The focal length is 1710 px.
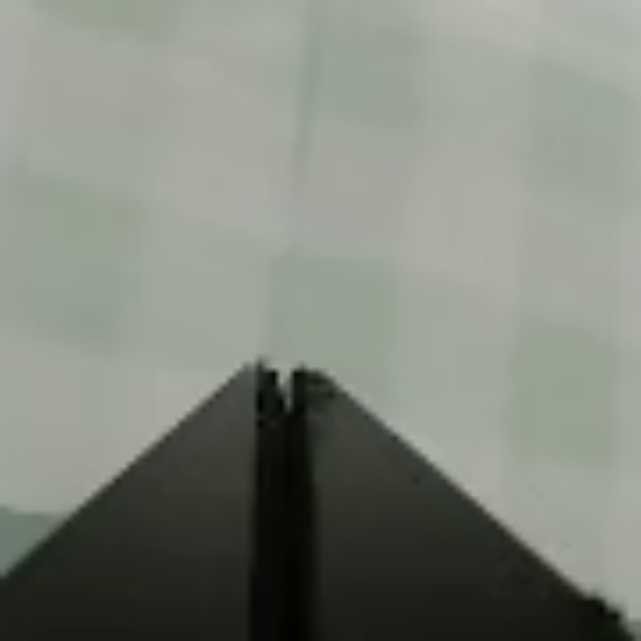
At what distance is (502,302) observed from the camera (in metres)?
0.47

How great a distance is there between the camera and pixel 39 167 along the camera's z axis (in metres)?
0.40

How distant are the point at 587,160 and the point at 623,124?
0.82 inches

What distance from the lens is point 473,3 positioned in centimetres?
48.5

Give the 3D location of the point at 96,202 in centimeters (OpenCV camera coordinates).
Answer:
(-5.3, -2.8, 40.4)

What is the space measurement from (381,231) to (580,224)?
0.07 metres

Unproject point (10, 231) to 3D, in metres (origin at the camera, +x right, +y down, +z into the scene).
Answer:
(-0.071, -0.020, 0.390)

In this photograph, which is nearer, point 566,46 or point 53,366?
point 53,366

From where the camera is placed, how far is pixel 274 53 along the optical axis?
17.40 inches

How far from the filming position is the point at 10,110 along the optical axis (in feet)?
1.30

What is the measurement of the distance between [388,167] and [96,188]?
0.09 metres

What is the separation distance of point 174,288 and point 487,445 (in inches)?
4.00

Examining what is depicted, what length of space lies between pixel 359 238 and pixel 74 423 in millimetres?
97

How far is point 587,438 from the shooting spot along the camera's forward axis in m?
0.48

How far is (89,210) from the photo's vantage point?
0.40m

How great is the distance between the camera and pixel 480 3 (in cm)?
48.7

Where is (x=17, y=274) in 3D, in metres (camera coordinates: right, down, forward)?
(-0.069, -0.011, 0.390)

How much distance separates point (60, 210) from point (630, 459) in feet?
0.61

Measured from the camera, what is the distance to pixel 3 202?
39.0cm
